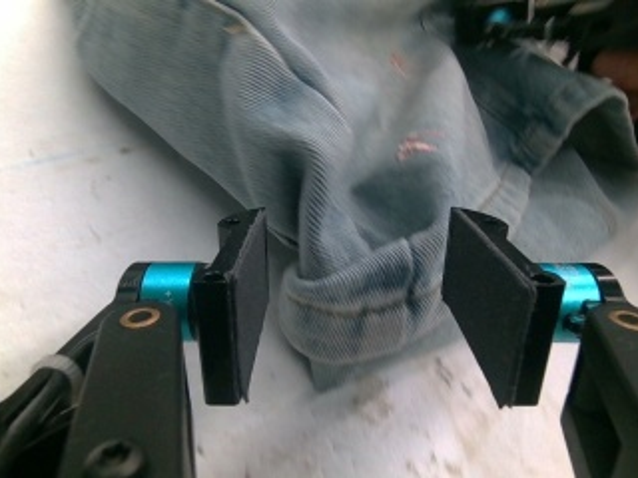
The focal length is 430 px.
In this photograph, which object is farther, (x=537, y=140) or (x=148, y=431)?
(x=537, y=140)

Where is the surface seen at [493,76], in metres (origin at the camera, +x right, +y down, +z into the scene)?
(0.098, -0.092, 0.242)

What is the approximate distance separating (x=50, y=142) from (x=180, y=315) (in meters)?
0.108

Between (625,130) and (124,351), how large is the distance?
282 millimetres

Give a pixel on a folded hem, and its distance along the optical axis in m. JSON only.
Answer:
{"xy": [365, 307], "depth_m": 0.110}

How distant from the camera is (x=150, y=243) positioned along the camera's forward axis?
138mm

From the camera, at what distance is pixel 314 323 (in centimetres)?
10.9

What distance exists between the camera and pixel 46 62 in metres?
0.173

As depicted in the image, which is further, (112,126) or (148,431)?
(112,126)

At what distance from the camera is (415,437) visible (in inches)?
5.10

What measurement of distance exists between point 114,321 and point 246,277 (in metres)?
0.025

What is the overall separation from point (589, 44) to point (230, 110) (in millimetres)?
204

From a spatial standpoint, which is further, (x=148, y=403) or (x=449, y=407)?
(x=449, y=407)

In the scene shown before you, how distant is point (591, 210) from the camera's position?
0.244 meters

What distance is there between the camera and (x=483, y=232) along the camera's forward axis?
9.3 cm

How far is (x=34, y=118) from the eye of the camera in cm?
15.3

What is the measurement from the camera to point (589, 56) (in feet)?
0.774

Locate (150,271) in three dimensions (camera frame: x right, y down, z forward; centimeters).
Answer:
(-3.2, 0.6, 8.2)
